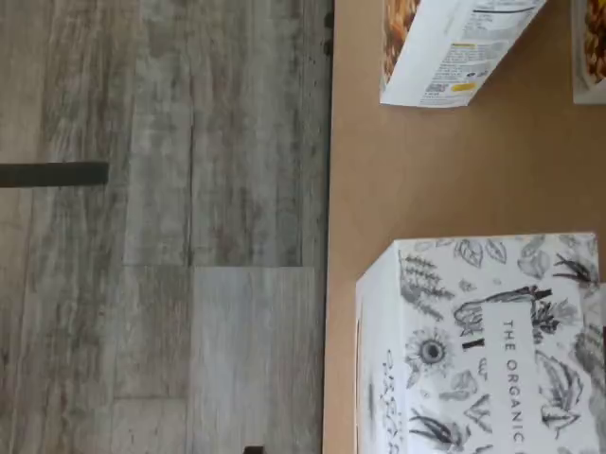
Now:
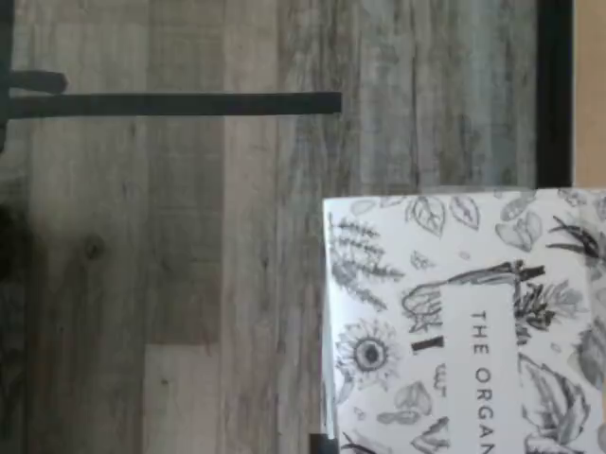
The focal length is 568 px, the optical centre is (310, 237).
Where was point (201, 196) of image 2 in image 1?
out of view
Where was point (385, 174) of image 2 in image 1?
[153, 253]
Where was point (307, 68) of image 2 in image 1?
[72, 136]
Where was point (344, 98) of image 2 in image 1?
[111, 169]
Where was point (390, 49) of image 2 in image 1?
[166, 117]
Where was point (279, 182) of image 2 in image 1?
[30, 262]
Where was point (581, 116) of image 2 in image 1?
[335, 190]
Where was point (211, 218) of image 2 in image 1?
out of view
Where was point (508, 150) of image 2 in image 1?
[295, 228]
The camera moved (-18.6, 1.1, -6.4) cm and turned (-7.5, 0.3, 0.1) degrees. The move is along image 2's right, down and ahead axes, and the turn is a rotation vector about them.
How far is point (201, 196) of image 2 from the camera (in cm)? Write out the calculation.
Same point in image 1: out of view, so can't triangulate
Depth ≈ 49.6 cm
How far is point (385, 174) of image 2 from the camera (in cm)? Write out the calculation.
Same point in image 1: (153, 253)
Lens distortion: small
Corrected for the turn = (153, 253) rotated by (7.5, -0.3, -0.1) degrees = (149, 179)
Shift in x = 149 - 385 = -236 px
Pixels from centre = 149 - 310 = -161 px
Depth = (focal length · move right - pixels from centre · move ahead) / shift = (568 · (-18.6) - (-161) · (-6.4)) / (-236) = (-10564.8 - 1030.4) / (-236) = -11595.2 / (-236) = 49.1 cm
